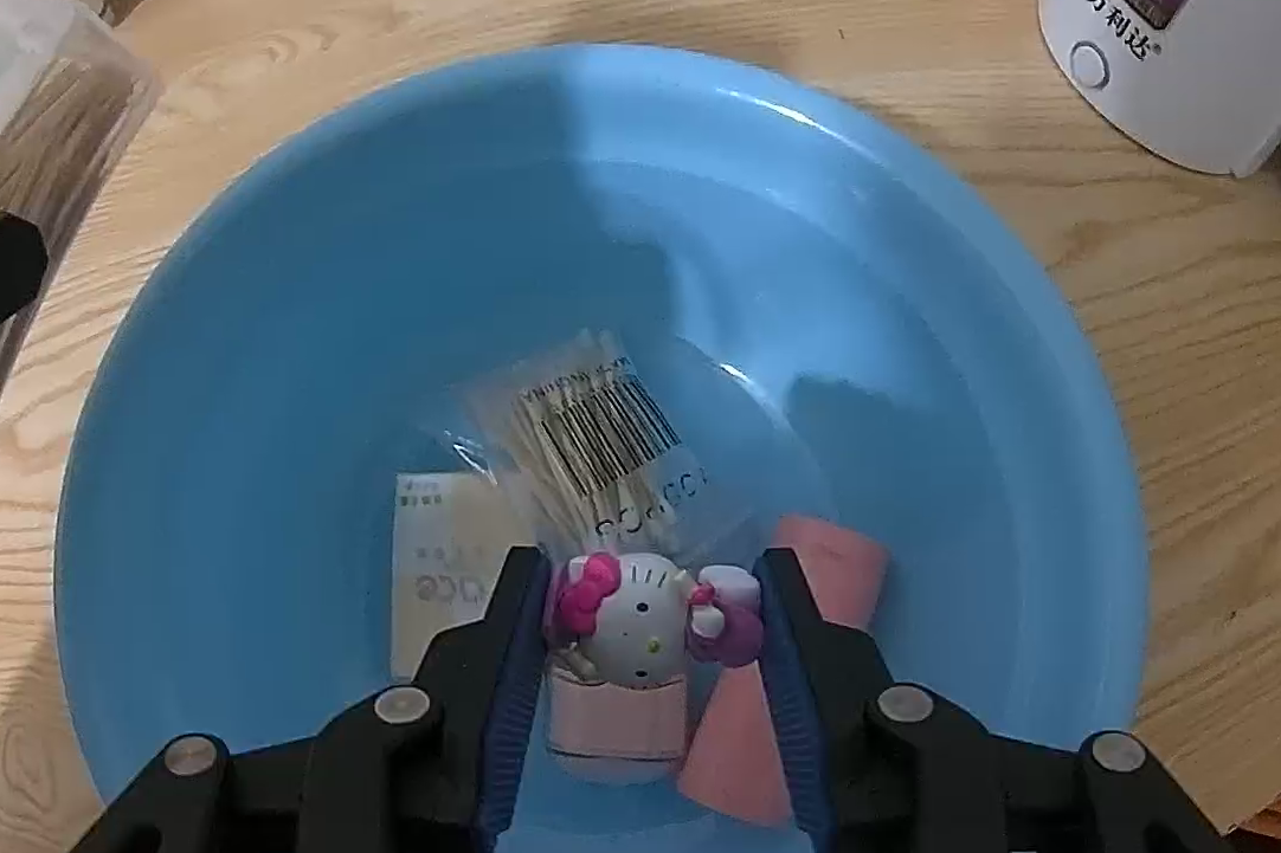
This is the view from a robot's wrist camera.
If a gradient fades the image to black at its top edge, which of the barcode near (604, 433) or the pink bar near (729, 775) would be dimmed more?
The barcode
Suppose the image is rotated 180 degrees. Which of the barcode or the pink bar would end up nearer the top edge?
The pink bar
